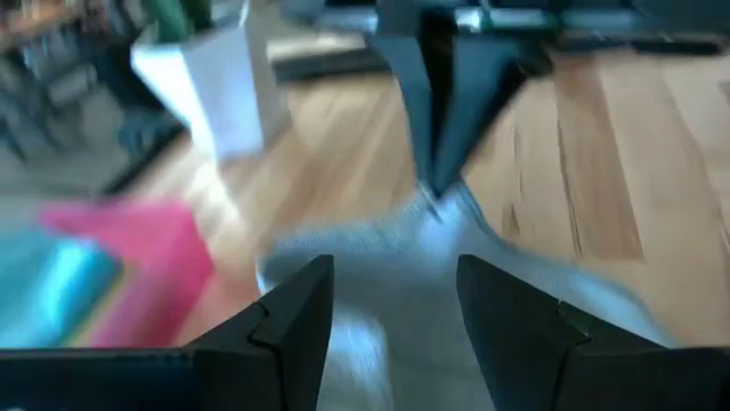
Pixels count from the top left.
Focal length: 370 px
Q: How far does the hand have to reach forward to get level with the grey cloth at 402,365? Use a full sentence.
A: The grey cloth at 402,365 lies ahead of the gripper tips, along the gripper axis, by 7.7 centimetres.
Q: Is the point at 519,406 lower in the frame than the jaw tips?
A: Yes.
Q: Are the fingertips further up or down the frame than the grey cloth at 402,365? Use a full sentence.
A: The fingertips are further up in the frame.
